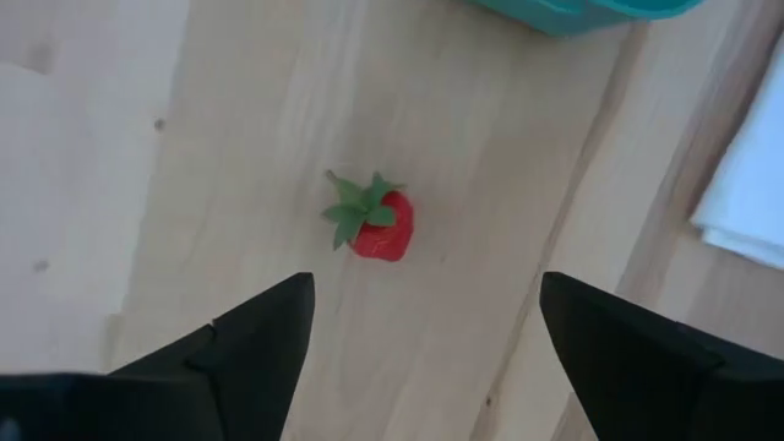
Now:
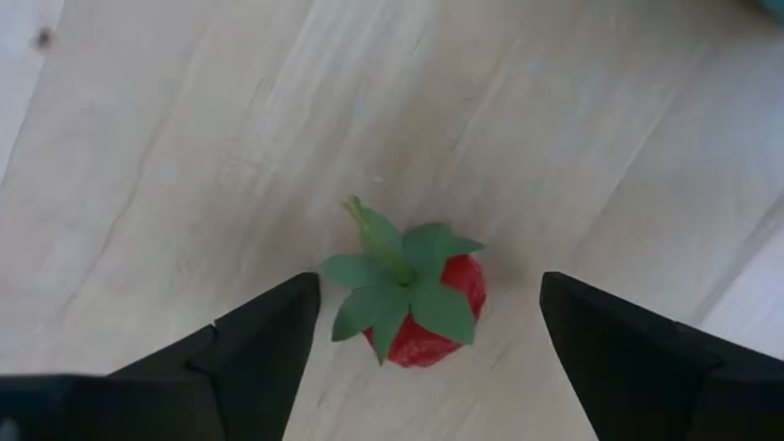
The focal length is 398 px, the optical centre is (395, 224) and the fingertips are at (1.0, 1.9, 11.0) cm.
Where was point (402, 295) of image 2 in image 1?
[362, 217]
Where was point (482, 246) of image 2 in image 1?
[403, 185]
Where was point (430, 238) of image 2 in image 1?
[376, 186]
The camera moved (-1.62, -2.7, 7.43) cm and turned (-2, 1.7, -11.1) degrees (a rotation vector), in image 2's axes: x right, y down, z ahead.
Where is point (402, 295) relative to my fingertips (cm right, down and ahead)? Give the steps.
Same point in image 1: (362, 217)
Lens distortion: small
Without the rotation = (362, 217) rotated by (2, -1.7, 11.1) degrees = (353, 196)
Parallax in y = 196 - 295 = -99 px
Pixels from centre = 196 - 224 = -28 px
Depth = (focal length * move down - pixels from centre * move ahead) / parallax = (398 * (-2.7) - (-28) * 7.43) / (-99) = (-1074.6 - (-208.04)) / (-99) = -866.56 / (-99) = 8.8 cm
Right of the camera = (x - centre x) * depth / focal length = (402 - 395) * 8.8 / 398 = 0.2 cm
Down from the camera = (y - centre y) * depth / focal length = (295 - 224) * 8.8 / 398 = 1.6 cm
From the fingertips = (right, down, depth) - fingertips = (0.2, 1.6, 8.8) - (1.0, 1.9, 11.0) = (-0.8, -0.3, -2.2) cm
Between the fingers? maybe
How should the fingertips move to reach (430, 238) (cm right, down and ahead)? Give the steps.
Same point in image 1: (376, 186)
Lens distortion: small
Without the rotation = (376, 186) rotated by (2, -1.7, 11.1) degrees = (373, 168)
Parallax in y = 168 - 238 = -70 px
Pixels from centre = 168 - 224 = -56 px
Depth = (focal length * move down - pixels from centre * move ahead) / parallax = (398 * (-2.7) - (-56) * 7.43) / (-70) = (-1074.6 - (-416.08)) / (-70) = -658.52 / (-70) = 9.4 cm
Right of the camera = (x - centre x) * depth / focal length = (430 - 395) * 9.4 / 398 = 0.8 cm
Down from the camera = (y - centre y) * depth / focal length = (238 - 224) * 9.4 / 398 = 0.3 cm
From the fingertips = (right, down, depth) - fingertips = (0.8, 0.3, 9.4) - (1.0, 1.9, 11.0) = (-0.2, -1.6, -1.6) cm
Between the fingers? no
